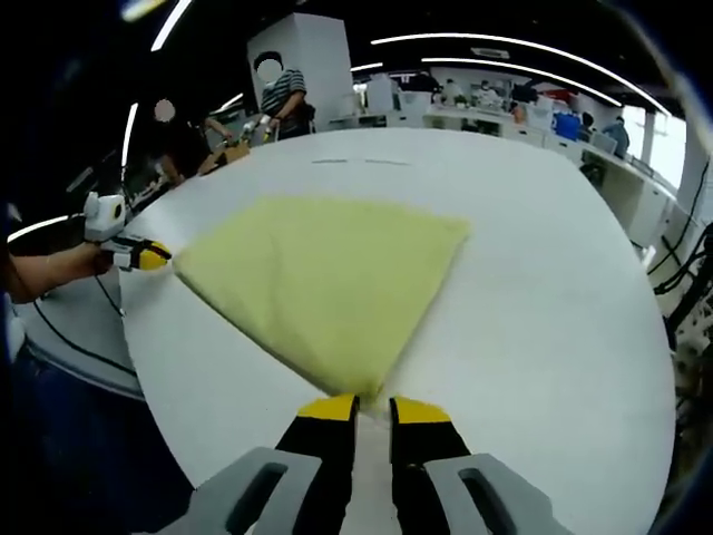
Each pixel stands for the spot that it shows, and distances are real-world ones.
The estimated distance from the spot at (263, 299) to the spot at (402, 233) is 0.16 m.
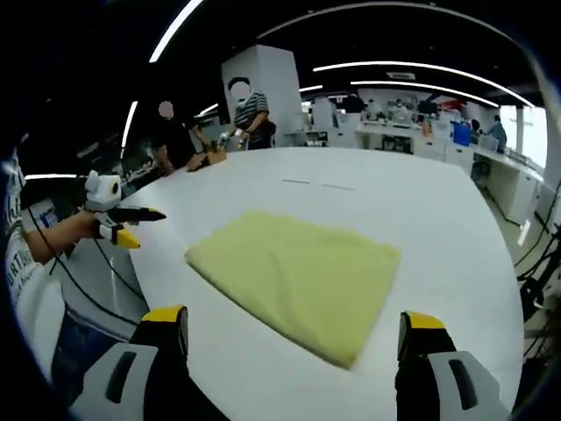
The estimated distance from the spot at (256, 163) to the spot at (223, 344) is 0.98 m.
